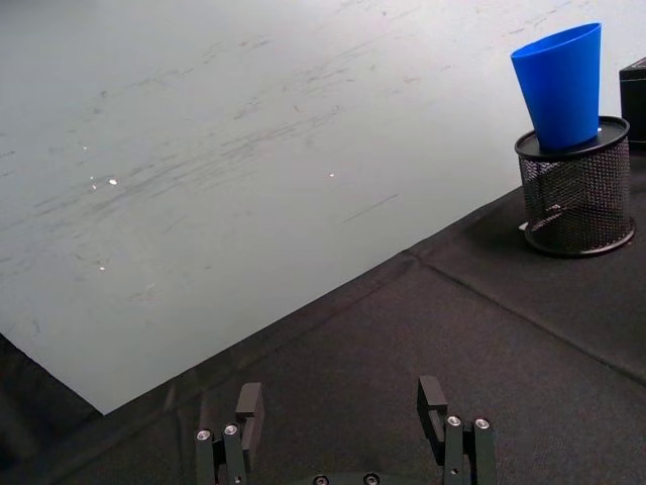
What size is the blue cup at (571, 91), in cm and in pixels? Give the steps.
True size ≈ 9.3 cm
Opposite edges: (553, 34), (588, 140)
Apparent size = √((588 - 553)² + (140 - 34)²) = 112 px
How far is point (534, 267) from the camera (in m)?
0.356
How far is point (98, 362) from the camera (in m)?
0.676
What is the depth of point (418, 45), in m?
0.673
